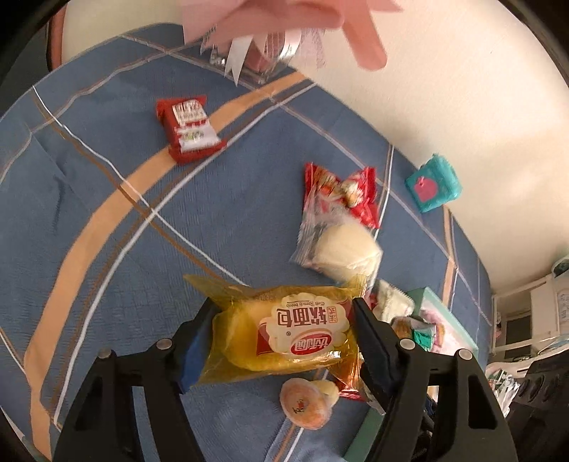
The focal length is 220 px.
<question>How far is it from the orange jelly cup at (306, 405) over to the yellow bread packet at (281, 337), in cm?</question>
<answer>9.3 cm</answer>
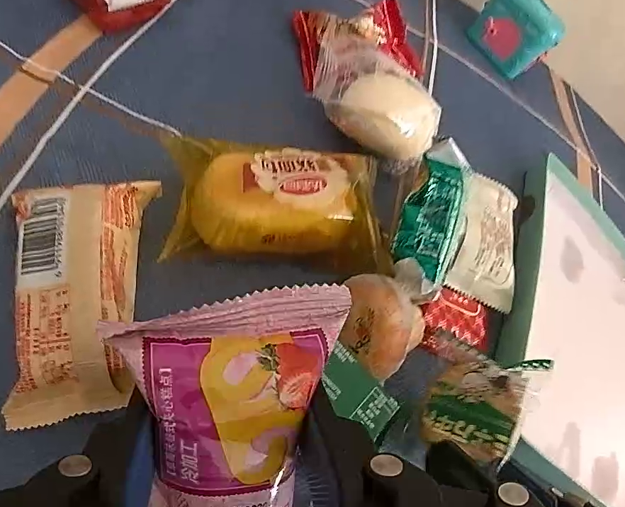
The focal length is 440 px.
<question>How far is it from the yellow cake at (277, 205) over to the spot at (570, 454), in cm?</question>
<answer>26.6 cm</answer>
